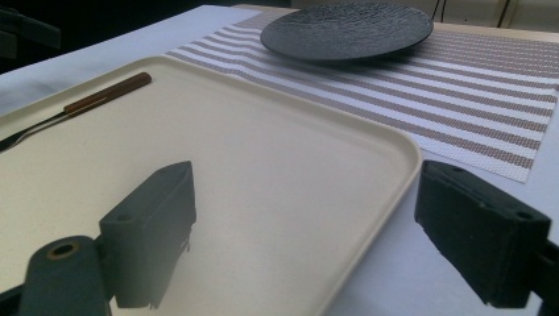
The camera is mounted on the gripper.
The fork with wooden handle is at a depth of thirty-one centimetres.
